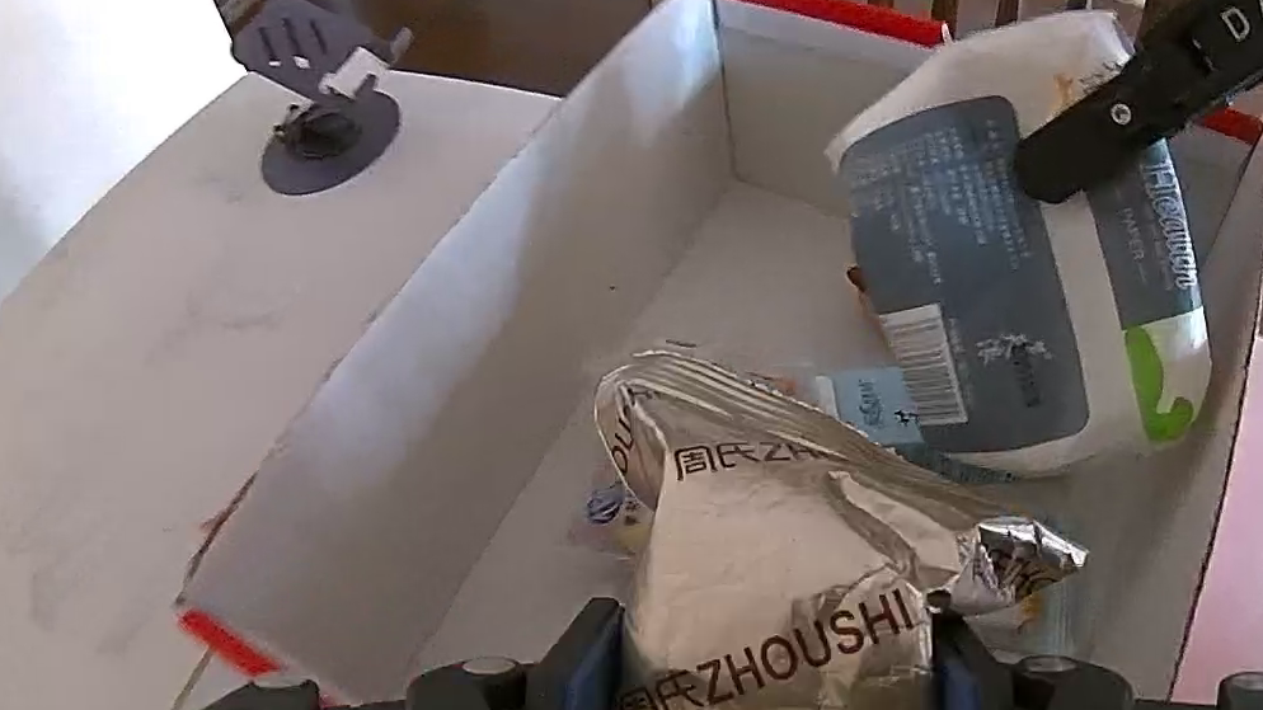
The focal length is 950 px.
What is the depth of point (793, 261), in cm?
38.2
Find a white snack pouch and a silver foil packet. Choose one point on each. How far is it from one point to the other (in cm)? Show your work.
White snack pouch: at (1048, 334), depth: about 22.4 cm
Silver foil packet: at (794, 569), depth: about 12.7 cm
Difference across the image: about 7.5 cm
Depth difference = 22.4 - 12.7 = 9.7 cm
Total distance = sqrt(difference across the image^2 + depth difference^2) = sqrt(7.5^2 + 9.7^2) = 12.3 cm
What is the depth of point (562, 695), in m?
0.10
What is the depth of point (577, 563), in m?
0.31
